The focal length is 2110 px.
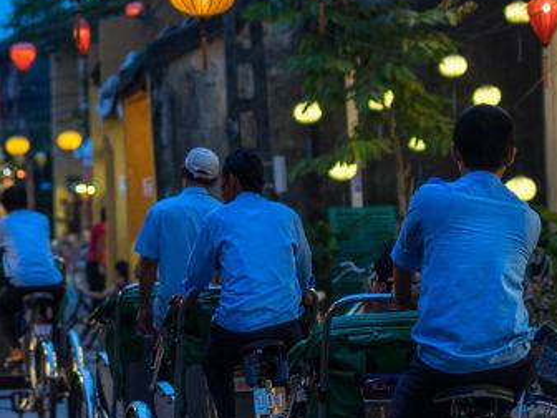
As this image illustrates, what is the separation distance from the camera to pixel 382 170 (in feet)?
96.6

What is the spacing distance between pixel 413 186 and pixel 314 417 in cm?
1711

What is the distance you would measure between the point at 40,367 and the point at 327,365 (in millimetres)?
9514

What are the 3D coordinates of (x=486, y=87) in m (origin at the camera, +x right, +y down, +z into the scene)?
(2.53, -1.49, 26.15)

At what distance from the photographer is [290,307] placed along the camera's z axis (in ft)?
31.2

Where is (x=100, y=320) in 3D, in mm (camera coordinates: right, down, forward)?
(-996, 625, 11756)

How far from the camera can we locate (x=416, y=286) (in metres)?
8.01

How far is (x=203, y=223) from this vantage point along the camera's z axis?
32.0 ft

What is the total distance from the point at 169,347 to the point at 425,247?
3.52 m

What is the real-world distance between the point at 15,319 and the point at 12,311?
118 mm

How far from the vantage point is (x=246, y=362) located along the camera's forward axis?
9.37 meters

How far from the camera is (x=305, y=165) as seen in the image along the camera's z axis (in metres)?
23.7

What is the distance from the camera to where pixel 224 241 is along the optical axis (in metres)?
9.58

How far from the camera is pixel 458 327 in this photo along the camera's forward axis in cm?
680

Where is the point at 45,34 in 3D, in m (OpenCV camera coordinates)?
(-6.64, -4.99, 60.08)

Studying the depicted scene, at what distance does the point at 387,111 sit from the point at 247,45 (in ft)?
38.2

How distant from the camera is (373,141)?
74.1ft
